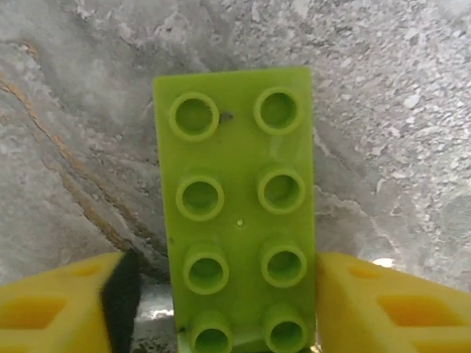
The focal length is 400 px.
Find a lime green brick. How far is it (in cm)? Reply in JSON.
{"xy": [235, 129], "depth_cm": 7.8}
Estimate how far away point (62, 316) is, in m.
0.06
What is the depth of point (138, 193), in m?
0.09
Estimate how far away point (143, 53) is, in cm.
8.6
